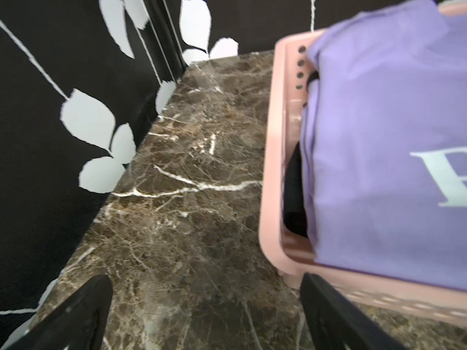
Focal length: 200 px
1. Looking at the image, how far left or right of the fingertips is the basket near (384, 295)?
Right: 7.9 centimeters
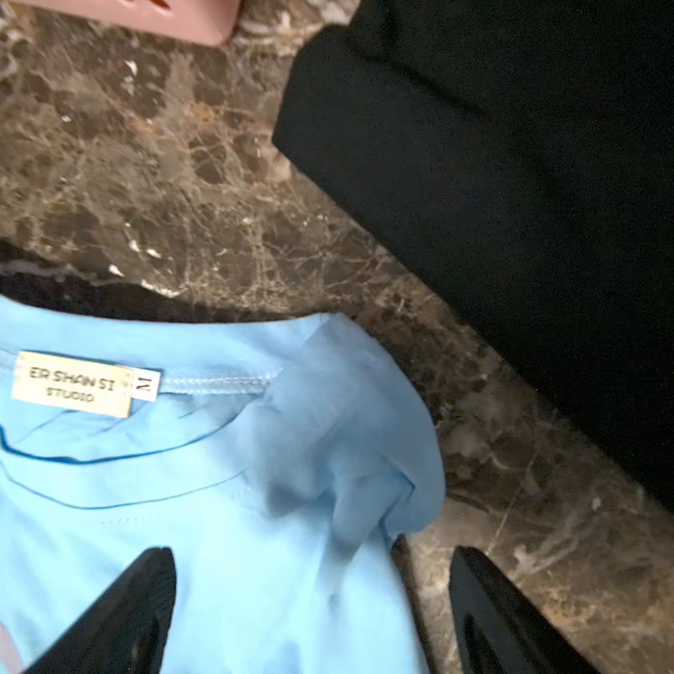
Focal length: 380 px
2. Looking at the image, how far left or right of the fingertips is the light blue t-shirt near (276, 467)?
Left: 1.1 centimeters
